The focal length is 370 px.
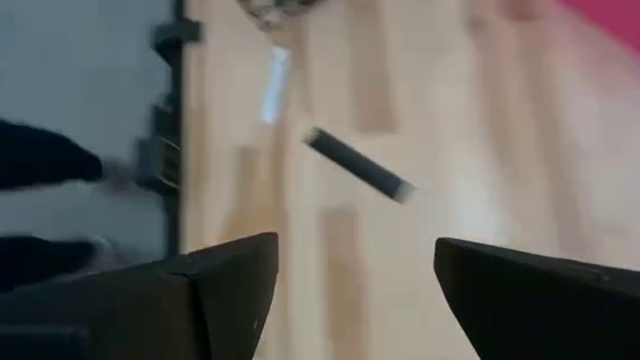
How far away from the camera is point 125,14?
146.0 cm

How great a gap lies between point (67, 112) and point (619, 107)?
1608 millimetres

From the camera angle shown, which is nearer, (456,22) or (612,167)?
(612,167)

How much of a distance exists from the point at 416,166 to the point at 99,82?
4.659 feet

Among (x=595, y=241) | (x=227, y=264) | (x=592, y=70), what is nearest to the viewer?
(x=227, y=264)

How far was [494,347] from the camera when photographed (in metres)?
0.081

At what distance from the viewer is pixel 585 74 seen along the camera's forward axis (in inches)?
15.10

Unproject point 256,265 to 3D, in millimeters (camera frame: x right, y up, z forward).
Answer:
(-15, -20, 86)

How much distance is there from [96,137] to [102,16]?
497 mm

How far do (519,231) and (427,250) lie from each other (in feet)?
0.296

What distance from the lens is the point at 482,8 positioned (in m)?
0.415

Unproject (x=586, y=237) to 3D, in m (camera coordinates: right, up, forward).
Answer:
(0.252, -0.054, 0.344)

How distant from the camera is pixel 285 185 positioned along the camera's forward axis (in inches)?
15.28

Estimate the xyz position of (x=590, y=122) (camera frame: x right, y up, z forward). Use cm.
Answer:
(27.4, 5.8, 37.0)

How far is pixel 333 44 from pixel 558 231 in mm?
303

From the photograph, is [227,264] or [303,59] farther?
[303,59]

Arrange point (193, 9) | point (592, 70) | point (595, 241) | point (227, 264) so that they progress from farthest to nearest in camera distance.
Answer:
point (193, 9)
point (592, 70)
point (595, 241)
point (227, 264)

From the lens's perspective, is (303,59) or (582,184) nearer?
(582,184)

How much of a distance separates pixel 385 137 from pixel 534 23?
0.210 metres

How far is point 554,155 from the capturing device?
36.6 cm

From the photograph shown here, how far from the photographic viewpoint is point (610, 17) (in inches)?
14.93

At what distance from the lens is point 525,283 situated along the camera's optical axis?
0.232 ft

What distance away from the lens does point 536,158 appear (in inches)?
14.48
